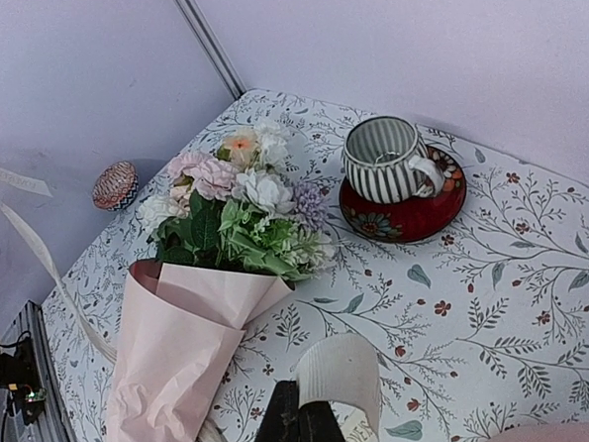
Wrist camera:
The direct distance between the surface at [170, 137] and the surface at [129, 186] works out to 178 mm.
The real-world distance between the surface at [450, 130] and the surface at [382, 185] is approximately 176 mm.
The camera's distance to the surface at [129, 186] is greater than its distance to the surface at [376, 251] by 243 mm.
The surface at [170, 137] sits 740 mm from the camera.
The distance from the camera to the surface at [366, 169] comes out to 351 mm.
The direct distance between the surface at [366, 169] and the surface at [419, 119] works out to 187 mm.
